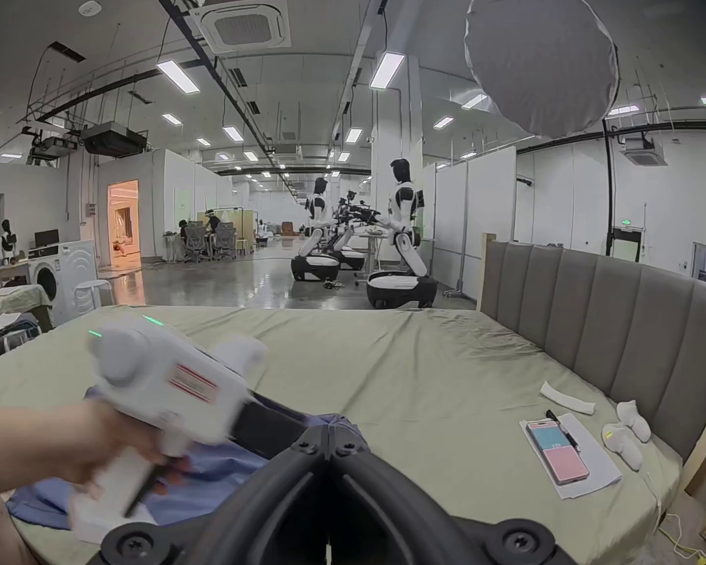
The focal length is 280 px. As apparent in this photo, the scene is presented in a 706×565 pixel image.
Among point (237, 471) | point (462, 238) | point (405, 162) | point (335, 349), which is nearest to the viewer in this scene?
point (237, 471)

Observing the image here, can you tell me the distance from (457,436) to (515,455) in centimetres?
11.8

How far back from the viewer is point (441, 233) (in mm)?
4268

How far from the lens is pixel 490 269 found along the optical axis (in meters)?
1.219

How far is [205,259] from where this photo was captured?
6.642 meters

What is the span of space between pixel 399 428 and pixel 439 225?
13.873ft

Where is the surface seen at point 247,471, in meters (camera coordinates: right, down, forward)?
(-0.151, 0.275, 0.326)

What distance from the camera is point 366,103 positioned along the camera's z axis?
6715 millimetres

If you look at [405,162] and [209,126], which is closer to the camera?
[405,162]

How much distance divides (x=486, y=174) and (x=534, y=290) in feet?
8.524

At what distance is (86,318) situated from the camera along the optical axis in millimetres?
901

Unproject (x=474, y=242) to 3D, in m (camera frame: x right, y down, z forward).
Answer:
(1.526, -0.520, 3.330)

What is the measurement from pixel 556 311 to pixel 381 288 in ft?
6.745

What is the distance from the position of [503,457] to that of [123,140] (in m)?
8.360

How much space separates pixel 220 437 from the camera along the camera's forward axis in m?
0.176

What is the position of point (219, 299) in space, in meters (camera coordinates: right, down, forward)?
(-1.691, 0.188, 3.269)

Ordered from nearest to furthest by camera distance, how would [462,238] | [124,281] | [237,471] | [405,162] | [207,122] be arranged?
[237,471] < [405,162] < [462,238] < [124,281] < [207,122]

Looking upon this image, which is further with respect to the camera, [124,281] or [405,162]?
[124,281]

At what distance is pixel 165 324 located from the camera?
0.916 meters

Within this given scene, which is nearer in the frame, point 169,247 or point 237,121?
point 169,247

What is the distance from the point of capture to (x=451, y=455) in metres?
0.395

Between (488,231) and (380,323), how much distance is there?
252.5 centimetres

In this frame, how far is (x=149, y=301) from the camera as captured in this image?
3.055 m
